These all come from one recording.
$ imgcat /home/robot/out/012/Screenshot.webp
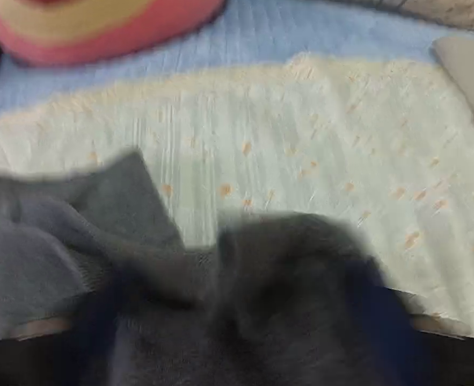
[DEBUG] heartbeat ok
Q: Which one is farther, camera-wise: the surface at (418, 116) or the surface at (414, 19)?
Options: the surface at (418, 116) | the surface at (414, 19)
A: the surface at (414, 19)
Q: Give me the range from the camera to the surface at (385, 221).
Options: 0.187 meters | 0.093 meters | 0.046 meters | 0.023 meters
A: 0.187 meters
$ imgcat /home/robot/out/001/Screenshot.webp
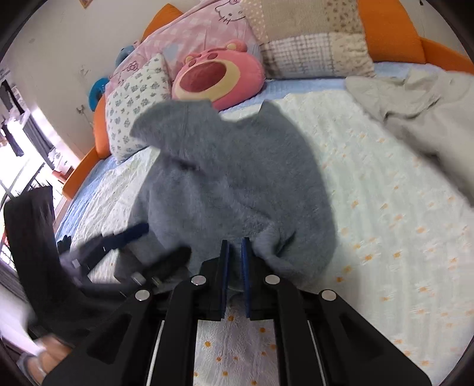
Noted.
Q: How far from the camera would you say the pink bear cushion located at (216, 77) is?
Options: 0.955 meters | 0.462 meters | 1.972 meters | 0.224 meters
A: 0.462 meters
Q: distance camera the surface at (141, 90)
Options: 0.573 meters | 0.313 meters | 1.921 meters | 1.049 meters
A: 0.573 meters
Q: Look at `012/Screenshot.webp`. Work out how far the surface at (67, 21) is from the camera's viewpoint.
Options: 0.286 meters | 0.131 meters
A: 0.286 meters
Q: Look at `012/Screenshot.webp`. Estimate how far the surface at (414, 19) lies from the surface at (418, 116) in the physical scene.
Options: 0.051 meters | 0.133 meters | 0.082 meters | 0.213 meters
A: 0.213 meters
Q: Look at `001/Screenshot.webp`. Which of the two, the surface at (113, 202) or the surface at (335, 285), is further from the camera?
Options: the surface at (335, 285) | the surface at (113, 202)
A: the surface at (113, 202)
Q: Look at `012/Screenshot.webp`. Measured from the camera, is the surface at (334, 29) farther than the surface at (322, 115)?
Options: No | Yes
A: Yes
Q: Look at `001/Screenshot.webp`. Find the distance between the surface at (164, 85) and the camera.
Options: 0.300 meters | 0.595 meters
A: 0.595 meters
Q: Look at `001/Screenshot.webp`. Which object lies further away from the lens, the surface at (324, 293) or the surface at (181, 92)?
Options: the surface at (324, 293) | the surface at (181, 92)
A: the surface at (181, 92)
